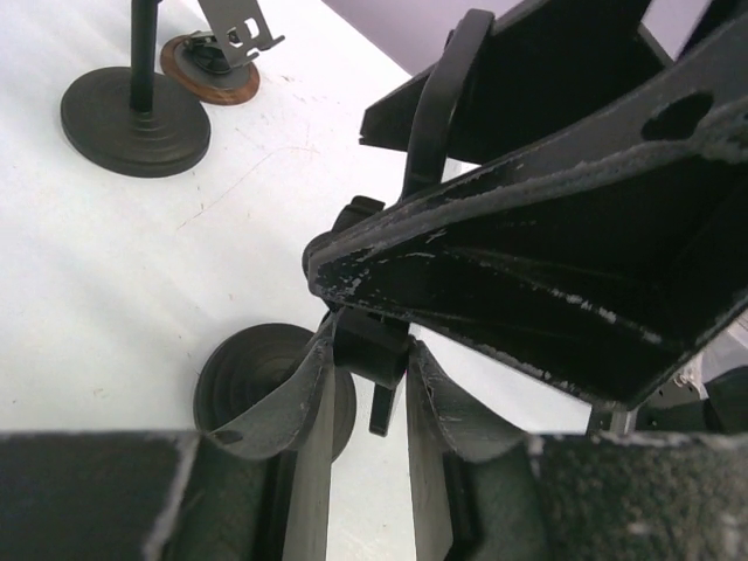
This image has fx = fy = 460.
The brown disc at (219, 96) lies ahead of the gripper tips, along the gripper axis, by 13 inches.
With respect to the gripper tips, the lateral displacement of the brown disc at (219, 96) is 6 inches left.
